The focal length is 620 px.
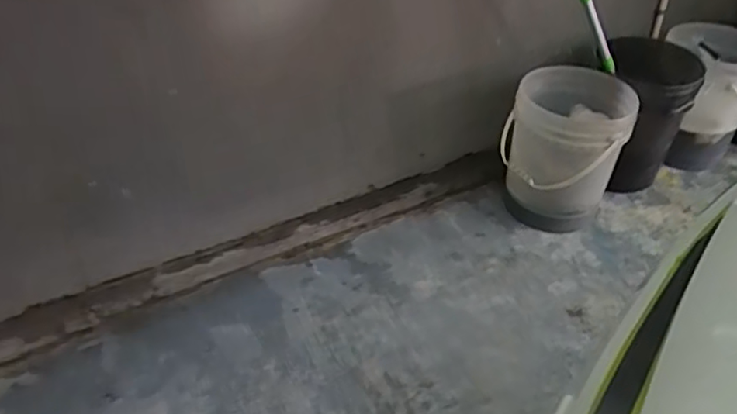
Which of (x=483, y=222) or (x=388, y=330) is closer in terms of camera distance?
(x=388, y=330)

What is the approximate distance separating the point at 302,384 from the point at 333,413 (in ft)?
0.351

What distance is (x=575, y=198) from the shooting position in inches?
68.01

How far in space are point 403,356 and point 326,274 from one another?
0.353 metres

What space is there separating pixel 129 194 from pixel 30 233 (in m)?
0.257

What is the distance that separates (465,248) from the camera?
1808 mm

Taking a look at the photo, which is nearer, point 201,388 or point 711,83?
point 201,388

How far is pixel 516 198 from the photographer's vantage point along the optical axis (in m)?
1.818

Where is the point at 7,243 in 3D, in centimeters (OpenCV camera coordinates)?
(-87.7, 8.9, 150.9)

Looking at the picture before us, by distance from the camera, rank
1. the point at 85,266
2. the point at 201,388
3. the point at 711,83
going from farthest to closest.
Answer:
the point at 711,83
the point at 85,266
the point at 201,388

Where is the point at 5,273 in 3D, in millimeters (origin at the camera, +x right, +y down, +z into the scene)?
(-882, 161, 1511)

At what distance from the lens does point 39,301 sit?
5.090ft

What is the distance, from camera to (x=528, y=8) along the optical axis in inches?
64.30

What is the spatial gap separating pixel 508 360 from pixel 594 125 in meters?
0.629

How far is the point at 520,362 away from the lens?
1.505 metres

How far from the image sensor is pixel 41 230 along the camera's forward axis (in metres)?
1.559

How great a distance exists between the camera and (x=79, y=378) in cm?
145.3

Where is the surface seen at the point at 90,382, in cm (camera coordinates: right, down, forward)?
(-64.6, 40.8, 144.4)

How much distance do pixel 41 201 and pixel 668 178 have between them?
1860mm

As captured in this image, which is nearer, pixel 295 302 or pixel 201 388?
pixel 201 388

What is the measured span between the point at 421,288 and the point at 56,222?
0.959m

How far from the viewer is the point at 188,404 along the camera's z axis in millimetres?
1418

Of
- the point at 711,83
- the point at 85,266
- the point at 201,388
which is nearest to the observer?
the point at 201,388
